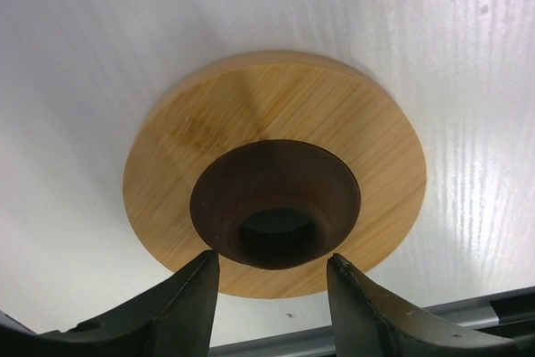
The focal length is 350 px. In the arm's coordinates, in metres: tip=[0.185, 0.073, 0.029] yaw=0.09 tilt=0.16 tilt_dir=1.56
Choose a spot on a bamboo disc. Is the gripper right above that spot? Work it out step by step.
Bamboo disc: at (265, 95)
Where the gripper would land: (271, 259)
Offset right in the picture ≈ -0.001 m
Offset up in the picture ≈ 0.068 m
Picture right, in the arm's axes = (cos(yaw), sin(yaw)) = (cos(0.09), sin(0.09)) = (0.996, 0.090)
Picture up, in the arm's axes = (-sin(yaw), cos(yaw)) = (-0.090, 0.996)
Move = offset right × picture right + offset up × picture up = -0.001 × (0.996, 0.090) + 0.068 × (-0.090, 0.996) = (-0.007, 0.068) m
Goal = tip + move = (0.185, 0.073) + (-0.007, 0.068) = (0.178, 0.141) m
Distance to move = √((-0.007)² + 0.068²) = 0.068 m
Lined up (within 0.02 m)? 0.068 ≥ 0.02, so no
